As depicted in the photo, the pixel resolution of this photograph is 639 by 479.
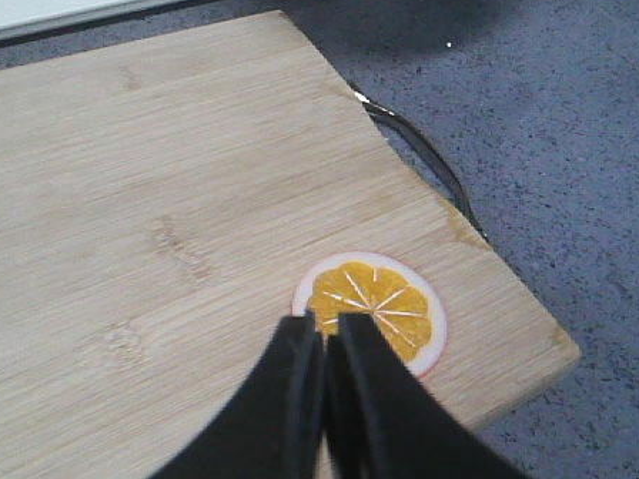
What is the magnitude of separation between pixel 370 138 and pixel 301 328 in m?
0.22

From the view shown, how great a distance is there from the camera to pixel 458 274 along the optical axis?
0.930ft

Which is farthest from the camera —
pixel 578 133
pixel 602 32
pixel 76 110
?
pixel 602 32

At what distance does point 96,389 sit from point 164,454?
33 mm

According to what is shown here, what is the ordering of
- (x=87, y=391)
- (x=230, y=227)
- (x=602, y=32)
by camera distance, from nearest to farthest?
(x=87, y=391) → (x=230, y=227) → (x=602, y=32)

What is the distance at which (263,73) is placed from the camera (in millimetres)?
344

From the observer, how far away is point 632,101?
0.39m

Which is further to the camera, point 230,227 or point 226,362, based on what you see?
point 230,227

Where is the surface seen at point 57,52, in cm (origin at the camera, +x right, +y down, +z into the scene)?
(-13.5, -9.7, 36.0)

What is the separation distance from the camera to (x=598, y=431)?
0.27 m

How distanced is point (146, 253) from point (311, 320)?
16.7 cm

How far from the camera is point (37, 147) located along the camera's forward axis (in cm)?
29.7

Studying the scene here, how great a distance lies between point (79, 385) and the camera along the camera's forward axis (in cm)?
23.8

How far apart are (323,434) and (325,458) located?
0.200 ft

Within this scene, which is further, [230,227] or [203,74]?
[203,74]

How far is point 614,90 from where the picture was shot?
15.67 inches

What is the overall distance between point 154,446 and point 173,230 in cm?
8.7

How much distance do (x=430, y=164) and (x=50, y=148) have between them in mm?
174

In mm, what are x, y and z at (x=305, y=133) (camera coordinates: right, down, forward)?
(-6, -49, 322)

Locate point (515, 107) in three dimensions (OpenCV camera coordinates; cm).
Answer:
(10.7, -7.2, 37.8)

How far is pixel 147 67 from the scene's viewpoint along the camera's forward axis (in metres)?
0.34

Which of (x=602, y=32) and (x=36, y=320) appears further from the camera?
(x=602, y=32)

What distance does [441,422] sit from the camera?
0.08 metres
